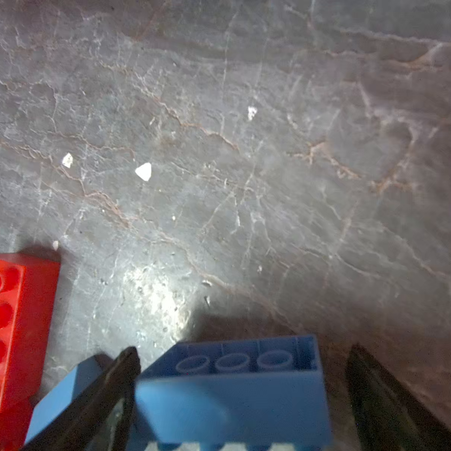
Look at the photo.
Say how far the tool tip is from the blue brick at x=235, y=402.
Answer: 0.6 inches
